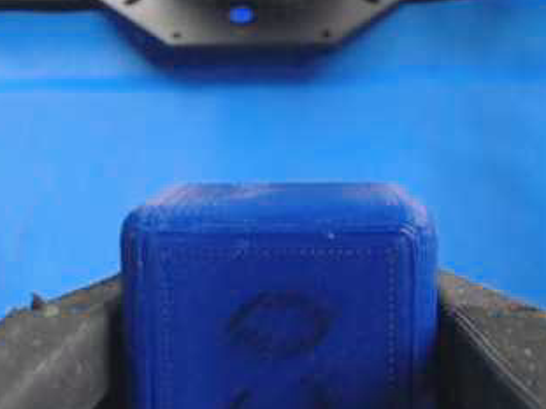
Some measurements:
If I drew a straight line from pixel 23,348 to the block at 278,351, how long would it be? Tell me briefly.
It comes to 1.1 inches.
If I drew a straight line from pixel 185,21 to pixel 193,53, how long would it be? Tell me briefly.
It comes to 0.7 inches.
If I drew a straight line from pixel 308,85 to pixel 539,48, how long would it be? Tell me briefly.
It comes to 5.0 inches.
If I drew a straight line from pixel 171,0 to pixel 107,141, how long would it be? Tell me briefly.
It comes to 3.5 inches.
How much more depth does pixel 107,141 have than pixel 23,348? Tell me briefly.
Pixel 107,141 is farther by 17.5 inches.
is pixel 308,85 more distant from the lens than the block at 278,351
yes
